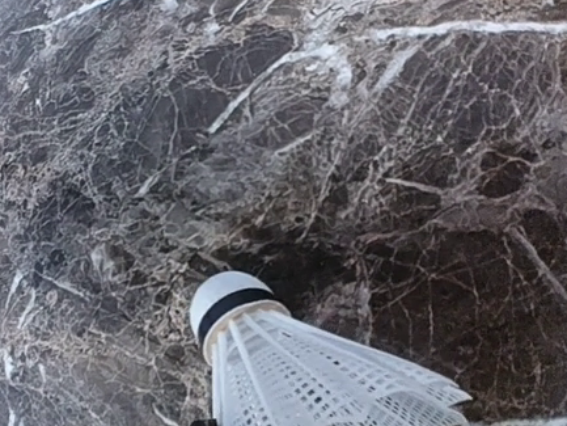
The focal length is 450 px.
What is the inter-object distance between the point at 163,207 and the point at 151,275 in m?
0.026

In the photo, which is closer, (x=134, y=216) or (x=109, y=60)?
(x=134, y=216)

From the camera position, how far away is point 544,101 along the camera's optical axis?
117 mm

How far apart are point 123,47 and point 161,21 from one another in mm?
23

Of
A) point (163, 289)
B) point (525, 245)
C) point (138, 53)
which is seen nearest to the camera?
point (525, 245)

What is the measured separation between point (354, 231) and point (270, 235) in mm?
28

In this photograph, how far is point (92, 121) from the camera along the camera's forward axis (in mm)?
190

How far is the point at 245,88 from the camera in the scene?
0.522ft

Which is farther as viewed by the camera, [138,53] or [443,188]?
[138,53]

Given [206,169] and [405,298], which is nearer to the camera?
[405,298]

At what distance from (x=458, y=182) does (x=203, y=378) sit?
0.342 ft

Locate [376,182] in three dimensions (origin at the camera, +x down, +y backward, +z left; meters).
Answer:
(-0.009, -0.135, -0.028)

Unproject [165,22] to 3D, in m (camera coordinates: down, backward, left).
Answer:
(-0.085, -0.182, 0.050)

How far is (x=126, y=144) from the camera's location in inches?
7.04

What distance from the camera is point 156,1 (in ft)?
0.615

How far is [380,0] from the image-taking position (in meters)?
0.143

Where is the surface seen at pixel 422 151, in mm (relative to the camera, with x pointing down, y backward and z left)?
(-18, -130, -42)

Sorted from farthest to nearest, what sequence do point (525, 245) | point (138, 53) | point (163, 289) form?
1. point (138, 53)
2. point (163, 289)
3. point (525, 245)

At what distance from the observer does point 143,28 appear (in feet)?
0.614

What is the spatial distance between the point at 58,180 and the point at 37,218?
0.023 meters

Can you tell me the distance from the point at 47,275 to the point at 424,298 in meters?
0.162

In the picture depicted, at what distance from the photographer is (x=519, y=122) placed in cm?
12.0

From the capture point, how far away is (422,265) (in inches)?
4.94
